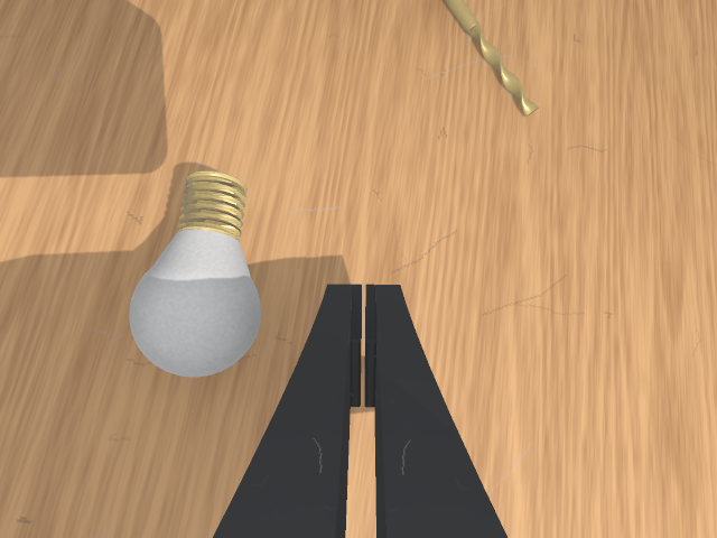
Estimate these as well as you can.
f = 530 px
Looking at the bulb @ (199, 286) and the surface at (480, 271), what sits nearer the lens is the bulb @ (199, 286).
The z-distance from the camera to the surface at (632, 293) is 15.5 cm.
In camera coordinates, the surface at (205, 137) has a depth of 13.8 cm.
